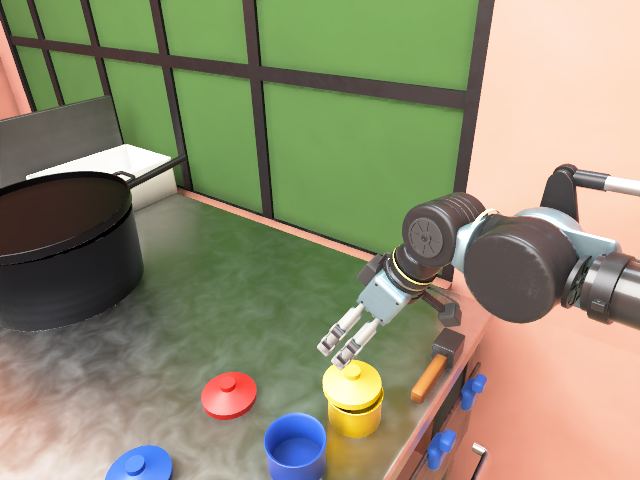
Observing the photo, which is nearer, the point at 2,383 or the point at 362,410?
the point at 362,410

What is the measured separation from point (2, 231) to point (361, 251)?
0.864m

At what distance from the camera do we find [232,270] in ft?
3.912

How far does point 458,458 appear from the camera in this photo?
1447 mm

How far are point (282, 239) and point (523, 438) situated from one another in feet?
2.801

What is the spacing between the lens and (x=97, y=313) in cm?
104.4

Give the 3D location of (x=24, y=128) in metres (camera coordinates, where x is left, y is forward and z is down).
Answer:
(0.902, 1.414, -0.340)

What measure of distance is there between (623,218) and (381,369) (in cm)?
54.2

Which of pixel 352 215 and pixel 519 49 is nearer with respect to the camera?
pixel 519 49

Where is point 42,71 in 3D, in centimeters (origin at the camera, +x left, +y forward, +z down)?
(119.4, 199.3, -72.5)

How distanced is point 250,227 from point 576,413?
98.4cm

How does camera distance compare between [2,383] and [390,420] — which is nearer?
[390,420]

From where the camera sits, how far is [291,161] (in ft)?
4.426

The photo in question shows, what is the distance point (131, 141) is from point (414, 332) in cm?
138.2

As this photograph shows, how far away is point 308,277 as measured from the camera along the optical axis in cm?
115.8

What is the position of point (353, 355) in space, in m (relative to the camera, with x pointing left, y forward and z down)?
(-0.045, 0.627, 0.156)

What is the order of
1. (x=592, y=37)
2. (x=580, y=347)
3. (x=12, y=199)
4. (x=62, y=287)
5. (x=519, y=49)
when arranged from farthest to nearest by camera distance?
(x=12, y=199) > (x=580, y=347) > (x=62, y=287) > (x=519, y=49) > (x=592, y=37)

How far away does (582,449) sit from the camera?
1.158m

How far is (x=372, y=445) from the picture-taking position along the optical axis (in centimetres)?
75.0

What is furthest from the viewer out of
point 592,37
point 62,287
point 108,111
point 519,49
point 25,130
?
point 108,111

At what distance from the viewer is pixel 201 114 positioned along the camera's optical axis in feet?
4.910

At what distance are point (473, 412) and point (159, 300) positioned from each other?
0.919 metres

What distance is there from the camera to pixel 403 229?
541 mm
